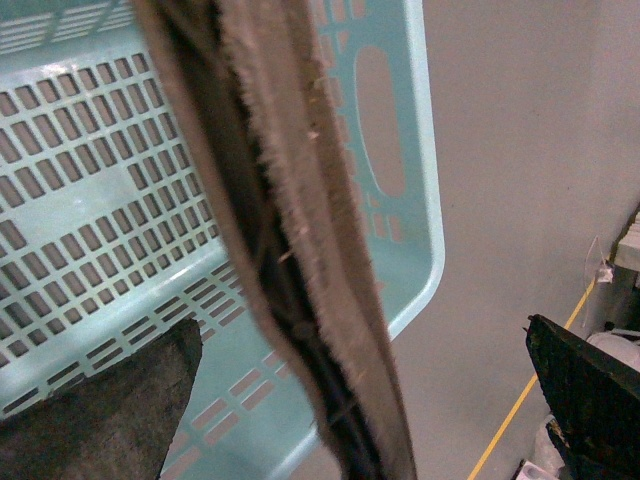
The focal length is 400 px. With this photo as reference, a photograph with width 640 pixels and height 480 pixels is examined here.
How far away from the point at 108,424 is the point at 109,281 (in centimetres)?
29.0

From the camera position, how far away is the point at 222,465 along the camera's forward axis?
0.250 metres

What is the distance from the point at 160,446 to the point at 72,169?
27.2cm

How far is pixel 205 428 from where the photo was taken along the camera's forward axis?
0.273 meters

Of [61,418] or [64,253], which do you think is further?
[64,253]

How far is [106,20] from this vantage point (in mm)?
240

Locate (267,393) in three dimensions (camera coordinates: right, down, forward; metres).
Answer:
(-0.038, 0.106, 0.286)

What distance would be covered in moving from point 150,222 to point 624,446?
333 mm

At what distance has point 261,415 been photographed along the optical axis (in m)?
0.274

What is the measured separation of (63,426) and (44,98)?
0.935ft

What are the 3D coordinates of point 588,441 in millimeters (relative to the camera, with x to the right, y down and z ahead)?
(54, 40, 80)

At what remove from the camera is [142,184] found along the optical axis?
1.062 feet

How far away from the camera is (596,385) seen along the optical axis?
78 mm

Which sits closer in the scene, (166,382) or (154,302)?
(166,382)

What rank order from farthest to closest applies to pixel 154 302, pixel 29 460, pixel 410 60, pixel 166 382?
pixel 154 302
pixel 410 60
pixel 166 382
pixel 29 460

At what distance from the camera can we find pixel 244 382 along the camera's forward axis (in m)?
0.296

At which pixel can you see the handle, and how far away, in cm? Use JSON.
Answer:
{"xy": [416, 150], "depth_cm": 28.0}

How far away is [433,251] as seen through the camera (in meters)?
0.309
